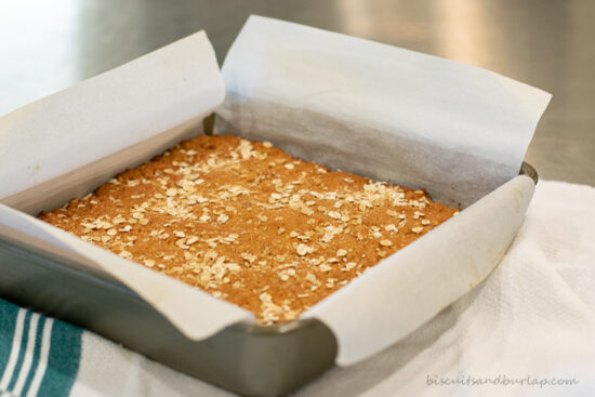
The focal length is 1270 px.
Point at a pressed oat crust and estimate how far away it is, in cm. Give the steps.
Position in the image: (250, 224)
Opposite edges: (42, 214), (448, 217)
Size in the image = sqrt((448 - 42)**2 + (217 - 214)**2) = 406 px
Real size ~ 27.5 cm
Depth = focal length * real size / size in the image = 1270 * 27.5 / 406 = 86.0 cm
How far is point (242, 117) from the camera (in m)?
1.01
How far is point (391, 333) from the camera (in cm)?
70.8
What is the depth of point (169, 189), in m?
0.91
